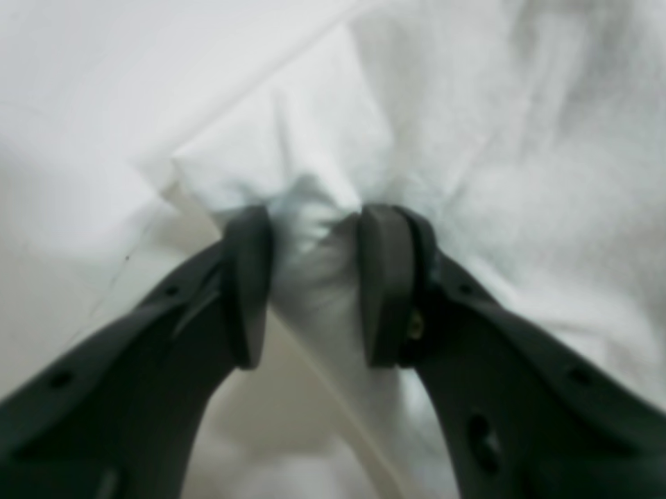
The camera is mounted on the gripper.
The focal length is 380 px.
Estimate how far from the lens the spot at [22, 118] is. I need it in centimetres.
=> 10.8 centimetres
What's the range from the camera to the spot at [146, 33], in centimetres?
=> 11.1 centimetres
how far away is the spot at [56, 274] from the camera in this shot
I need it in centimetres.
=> 11.1 centimetres
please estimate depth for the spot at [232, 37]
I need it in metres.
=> 0.114 metres
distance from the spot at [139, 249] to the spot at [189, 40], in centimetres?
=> 6.5 centimetres
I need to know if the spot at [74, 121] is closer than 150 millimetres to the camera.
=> yep
